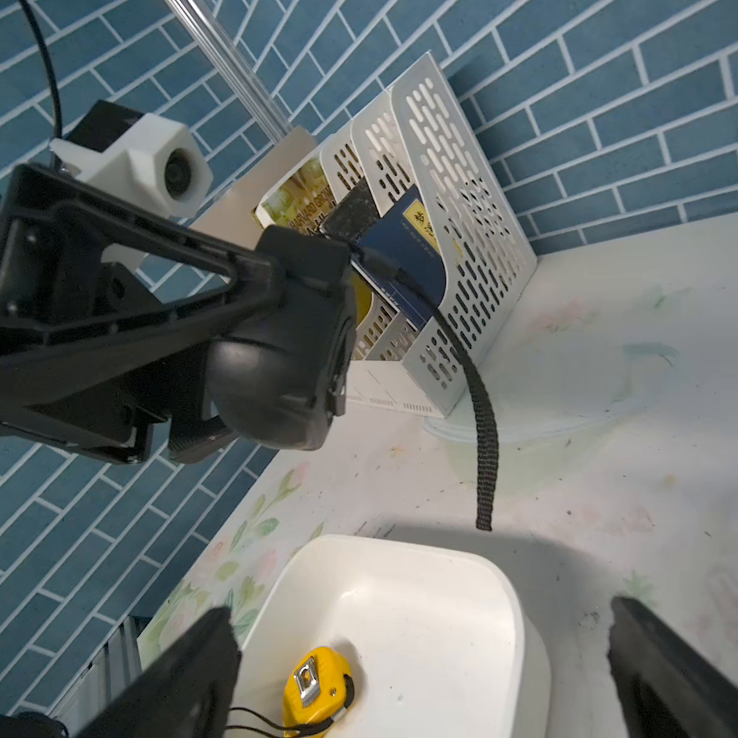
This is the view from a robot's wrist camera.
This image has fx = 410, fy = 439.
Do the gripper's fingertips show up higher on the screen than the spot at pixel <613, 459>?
no
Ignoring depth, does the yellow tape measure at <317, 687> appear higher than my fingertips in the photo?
no
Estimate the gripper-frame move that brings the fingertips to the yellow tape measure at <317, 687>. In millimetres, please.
78 millimetres to the left / 264 millimetres down / 132 millimetres forward
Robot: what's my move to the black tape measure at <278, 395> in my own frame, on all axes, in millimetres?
46 millimetres to the left / 22 millimetres up / 59 millimetres forward
